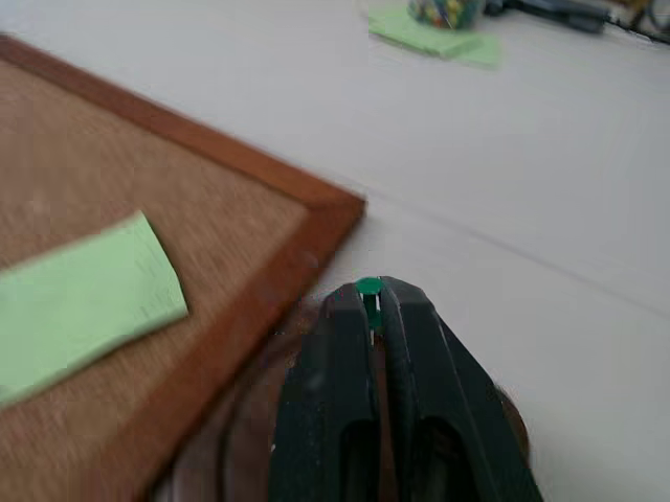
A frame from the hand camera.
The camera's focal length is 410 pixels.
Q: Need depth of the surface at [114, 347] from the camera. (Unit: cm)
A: 13.1 cm
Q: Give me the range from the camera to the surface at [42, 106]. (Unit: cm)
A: 20.7 cm
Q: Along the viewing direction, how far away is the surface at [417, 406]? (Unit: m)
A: 0.060 m
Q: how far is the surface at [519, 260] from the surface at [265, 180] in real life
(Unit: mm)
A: 119 mm
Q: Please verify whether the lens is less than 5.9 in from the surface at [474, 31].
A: No
